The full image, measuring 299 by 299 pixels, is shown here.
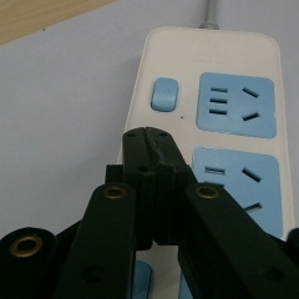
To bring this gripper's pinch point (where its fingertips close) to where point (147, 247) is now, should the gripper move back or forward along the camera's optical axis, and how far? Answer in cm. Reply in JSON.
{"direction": "back", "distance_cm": 3.2}

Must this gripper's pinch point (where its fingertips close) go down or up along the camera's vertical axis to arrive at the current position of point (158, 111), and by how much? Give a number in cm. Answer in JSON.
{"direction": "up", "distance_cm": 2.0}

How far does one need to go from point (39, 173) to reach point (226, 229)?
11.4 cm

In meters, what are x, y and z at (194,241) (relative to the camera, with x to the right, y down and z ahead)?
(0.011, 0.023, 0.070)

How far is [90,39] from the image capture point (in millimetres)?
194

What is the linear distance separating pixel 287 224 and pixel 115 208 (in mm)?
71

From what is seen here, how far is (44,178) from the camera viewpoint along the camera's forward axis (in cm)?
14.4

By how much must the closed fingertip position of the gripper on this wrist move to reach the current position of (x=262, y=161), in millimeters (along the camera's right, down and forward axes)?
(46, 3, 3)

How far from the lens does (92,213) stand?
6.4cm

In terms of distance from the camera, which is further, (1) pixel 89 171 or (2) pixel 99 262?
(1) pixel 89 171

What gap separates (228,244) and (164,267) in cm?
4.3

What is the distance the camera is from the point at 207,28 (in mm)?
168

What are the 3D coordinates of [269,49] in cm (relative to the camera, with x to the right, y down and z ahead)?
(6.2, -5.2, 14.5)

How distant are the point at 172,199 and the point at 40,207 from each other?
86mm

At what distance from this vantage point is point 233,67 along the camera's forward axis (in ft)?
0.459

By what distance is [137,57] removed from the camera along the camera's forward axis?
7.25 inches

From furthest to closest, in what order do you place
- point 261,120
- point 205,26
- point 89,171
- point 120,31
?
point 120,31
point 205,26
point 89,171
point 261,120

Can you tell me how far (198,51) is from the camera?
14.5cm

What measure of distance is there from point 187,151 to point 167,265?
0.156 ft

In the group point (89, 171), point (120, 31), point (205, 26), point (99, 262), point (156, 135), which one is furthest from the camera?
point (120, 31)

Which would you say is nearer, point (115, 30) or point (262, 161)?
point (262, 161)

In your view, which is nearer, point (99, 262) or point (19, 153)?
point (99, 262)

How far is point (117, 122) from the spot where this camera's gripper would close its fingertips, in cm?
5.5

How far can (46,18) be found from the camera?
0.233 m

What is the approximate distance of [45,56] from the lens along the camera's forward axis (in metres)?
0.188

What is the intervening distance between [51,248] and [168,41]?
0.127m

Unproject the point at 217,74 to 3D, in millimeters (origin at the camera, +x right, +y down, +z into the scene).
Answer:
(33, -37, 138)
